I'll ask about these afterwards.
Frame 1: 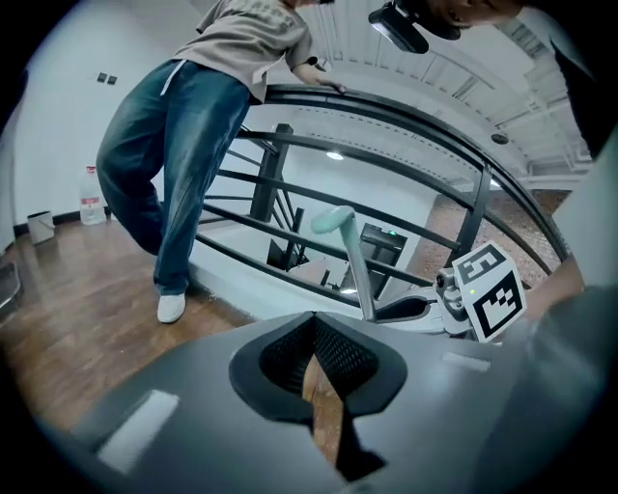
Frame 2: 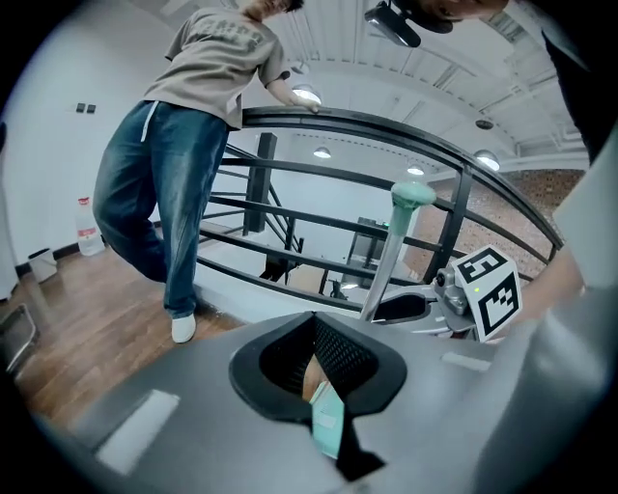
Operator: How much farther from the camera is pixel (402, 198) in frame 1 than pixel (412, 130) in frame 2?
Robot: 3.83 meters
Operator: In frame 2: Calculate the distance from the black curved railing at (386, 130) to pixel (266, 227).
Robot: approximately 1.70 meters
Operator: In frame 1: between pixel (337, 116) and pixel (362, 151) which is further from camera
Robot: pixel (337, 116)
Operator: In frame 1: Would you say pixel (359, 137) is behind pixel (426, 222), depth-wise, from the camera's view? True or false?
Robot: false
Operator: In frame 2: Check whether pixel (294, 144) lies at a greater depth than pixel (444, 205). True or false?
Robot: true
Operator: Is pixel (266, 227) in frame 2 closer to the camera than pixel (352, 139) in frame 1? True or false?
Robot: true
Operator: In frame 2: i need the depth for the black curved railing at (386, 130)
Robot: approximately 0.37 meters
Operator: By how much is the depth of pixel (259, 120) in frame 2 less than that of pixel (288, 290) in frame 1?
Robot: 0.25 meters
